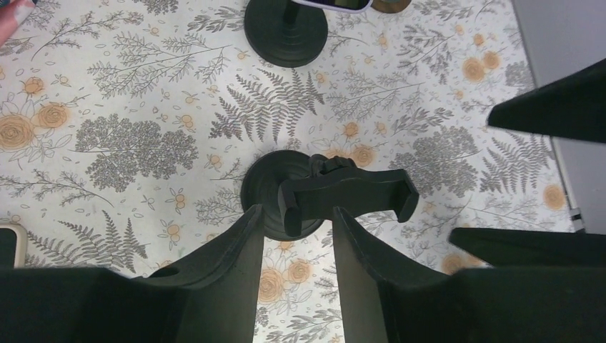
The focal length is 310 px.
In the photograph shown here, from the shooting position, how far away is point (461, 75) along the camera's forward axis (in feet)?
1.544

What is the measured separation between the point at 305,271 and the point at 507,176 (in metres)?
0.342

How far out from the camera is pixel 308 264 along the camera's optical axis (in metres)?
0.382

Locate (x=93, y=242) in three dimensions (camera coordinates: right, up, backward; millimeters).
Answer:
(-230, -74, -332)

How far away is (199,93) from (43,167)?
7.28 inches

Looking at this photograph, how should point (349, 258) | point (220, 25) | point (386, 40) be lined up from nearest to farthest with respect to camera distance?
point (349, 258) < point (220, 25) < point (386, 40)

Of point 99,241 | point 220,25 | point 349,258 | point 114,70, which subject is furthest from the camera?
point 220,25

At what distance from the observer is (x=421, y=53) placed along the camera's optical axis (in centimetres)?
45.9

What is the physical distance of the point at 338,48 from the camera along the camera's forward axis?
42.8 cm

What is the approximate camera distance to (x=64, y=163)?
0.335m

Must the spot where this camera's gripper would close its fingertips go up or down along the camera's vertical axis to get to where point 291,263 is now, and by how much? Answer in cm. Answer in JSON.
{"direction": "down", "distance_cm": 9.0}

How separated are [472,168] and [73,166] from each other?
0.518 metres

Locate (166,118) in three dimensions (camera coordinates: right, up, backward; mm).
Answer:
(-165, 67, -365)

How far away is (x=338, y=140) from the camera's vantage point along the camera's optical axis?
411 millimetres

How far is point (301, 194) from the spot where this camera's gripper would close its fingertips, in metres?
0.018

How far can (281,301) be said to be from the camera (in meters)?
0.370

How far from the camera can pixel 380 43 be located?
44.5 centimetres

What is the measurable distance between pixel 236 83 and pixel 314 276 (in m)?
0.262

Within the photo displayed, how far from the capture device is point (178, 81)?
37.4 cm

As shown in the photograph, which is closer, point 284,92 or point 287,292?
point 287,292

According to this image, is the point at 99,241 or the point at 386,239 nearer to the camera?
the point at 99,241

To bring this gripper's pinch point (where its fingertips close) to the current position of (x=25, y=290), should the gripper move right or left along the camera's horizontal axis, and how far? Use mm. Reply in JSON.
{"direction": "left", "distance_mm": 27}

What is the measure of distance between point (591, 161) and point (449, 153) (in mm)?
256

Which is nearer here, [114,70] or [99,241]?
[99,241]

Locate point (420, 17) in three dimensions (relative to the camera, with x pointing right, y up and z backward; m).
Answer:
(0.178, 0.241, -0.467)

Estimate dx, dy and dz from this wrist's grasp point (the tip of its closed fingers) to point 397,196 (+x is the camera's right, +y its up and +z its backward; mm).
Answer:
(58, 5, -34)

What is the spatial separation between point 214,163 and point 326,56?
8.28 inches
